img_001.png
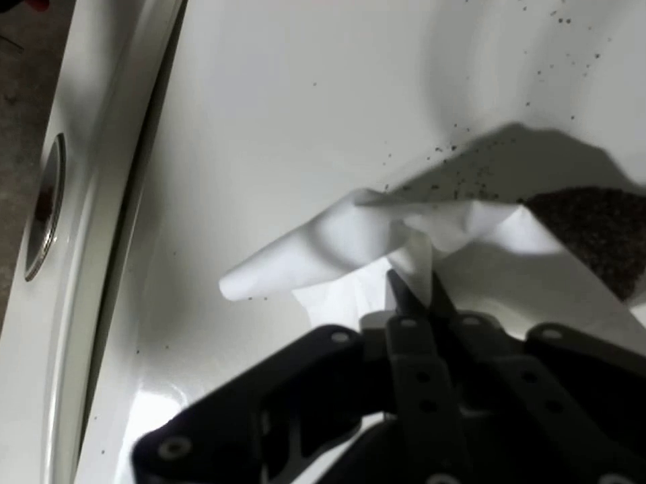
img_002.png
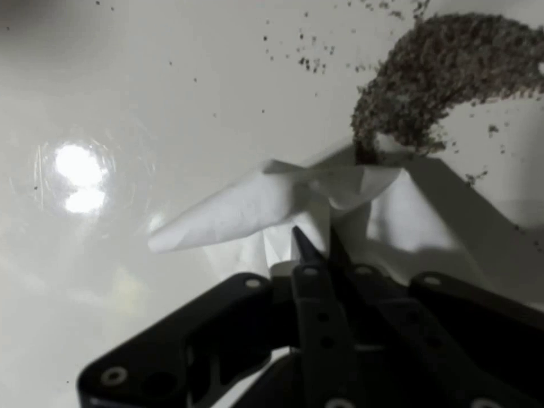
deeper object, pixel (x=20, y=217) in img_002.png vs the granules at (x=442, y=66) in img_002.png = pixel (x=20, y=217) in img_002.png
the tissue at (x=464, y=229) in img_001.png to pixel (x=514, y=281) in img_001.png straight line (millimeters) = 25
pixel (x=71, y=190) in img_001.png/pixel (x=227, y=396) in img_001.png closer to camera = pixel (x=227, y=396) in img_001.png
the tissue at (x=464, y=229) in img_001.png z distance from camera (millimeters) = 153
